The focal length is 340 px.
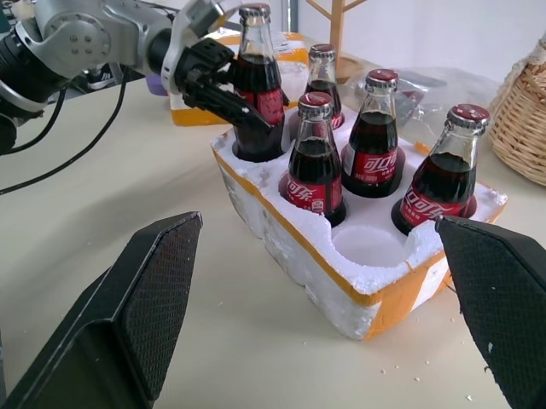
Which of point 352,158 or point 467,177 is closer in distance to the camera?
point 467,177

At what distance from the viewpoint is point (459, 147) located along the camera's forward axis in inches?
9.71

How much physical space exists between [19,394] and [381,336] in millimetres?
303

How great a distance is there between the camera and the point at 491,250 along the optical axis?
76 mm

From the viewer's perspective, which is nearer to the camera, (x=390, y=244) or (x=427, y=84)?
(x=390, y=244)

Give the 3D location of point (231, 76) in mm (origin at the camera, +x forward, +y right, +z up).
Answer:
(325, -38, 124)

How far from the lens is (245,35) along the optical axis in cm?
29.7

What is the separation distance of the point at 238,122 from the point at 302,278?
0.16m

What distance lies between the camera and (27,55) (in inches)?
11.10

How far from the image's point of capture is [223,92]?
310 mm

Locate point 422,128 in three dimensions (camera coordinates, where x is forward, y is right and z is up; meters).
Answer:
(0.520, 0.234, 0.119)

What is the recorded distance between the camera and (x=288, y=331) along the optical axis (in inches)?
12.44

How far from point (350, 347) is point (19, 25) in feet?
1.29

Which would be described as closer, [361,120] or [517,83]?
[361,120]

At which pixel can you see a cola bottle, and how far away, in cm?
(257, 80), 31.5 cm

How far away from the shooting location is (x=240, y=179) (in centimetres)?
33.4

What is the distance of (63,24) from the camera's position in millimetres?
272

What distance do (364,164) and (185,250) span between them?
264 mm
